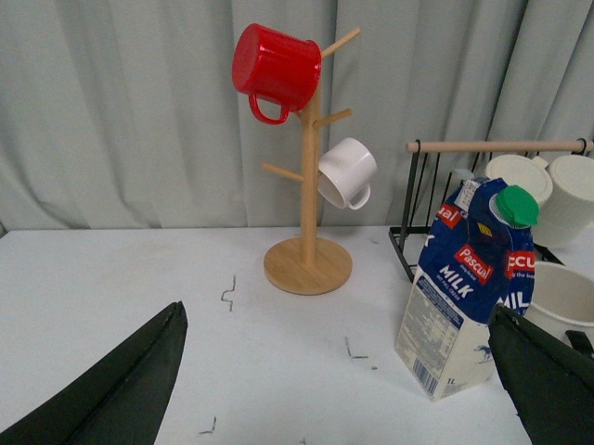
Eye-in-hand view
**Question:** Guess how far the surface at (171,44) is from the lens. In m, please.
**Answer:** 0.442 m

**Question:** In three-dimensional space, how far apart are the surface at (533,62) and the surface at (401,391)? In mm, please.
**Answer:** 435 mm

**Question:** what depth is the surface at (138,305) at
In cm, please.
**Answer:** 47.1 cm

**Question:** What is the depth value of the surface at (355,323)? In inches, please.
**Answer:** 17.5 in

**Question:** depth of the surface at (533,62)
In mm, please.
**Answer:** 467 mm

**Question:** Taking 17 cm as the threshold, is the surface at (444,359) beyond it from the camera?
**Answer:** yep

